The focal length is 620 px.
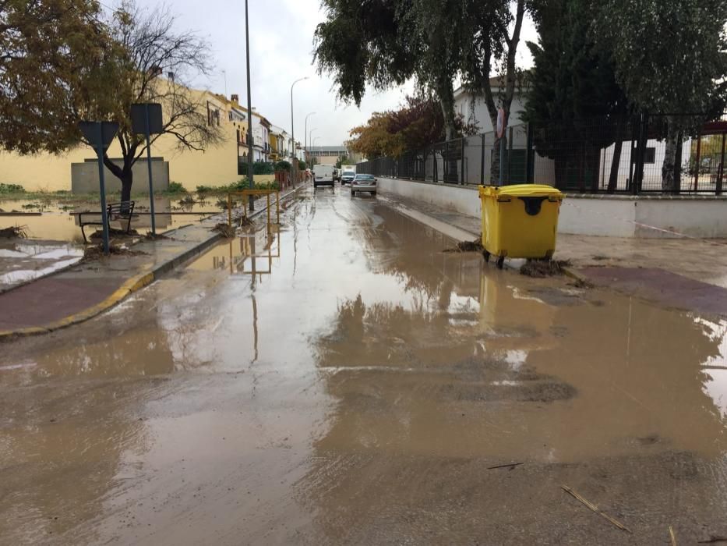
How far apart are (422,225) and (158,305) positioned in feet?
40.5

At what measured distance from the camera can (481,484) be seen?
11.7ft

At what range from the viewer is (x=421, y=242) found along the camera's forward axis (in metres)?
15.1

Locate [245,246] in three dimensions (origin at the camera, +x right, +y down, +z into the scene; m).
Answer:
(-2.78, -0.64, 14.64)

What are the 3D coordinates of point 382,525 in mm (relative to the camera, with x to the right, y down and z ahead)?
(95, 1286, 3158)

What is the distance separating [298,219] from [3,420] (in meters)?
17.9

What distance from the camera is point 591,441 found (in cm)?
412

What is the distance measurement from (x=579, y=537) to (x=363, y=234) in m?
14.1

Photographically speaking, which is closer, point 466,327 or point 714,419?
point 714,419

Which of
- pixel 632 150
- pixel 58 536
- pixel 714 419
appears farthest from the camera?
pixel 632 150

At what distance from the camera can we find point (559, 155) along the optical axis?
54.2 feet

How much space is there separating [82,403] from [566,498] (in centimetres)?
362

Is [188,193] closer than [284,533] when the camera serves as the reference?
No

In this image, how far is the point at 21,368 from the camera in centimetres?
569

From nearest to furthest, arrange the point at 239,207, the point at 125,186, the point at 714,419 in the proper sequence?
the point at 714,419 < the point at 125,186 < the point at 239,207

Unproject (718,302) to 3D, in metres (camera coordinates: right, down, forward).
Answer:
(4.63, 0.38, 8.08)

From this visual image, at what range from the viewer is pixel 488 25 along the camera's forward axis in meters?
20.5

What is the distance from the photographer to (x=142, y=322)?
7.36m

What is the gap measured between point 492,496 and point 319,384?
207 cm

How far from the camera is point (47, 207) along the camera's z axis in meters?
28.2

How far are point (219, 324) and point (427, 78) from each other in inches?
694

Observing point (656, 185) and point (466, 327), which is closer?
point (466, 327)

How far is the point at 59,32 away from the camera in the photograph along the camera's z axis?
12938mm
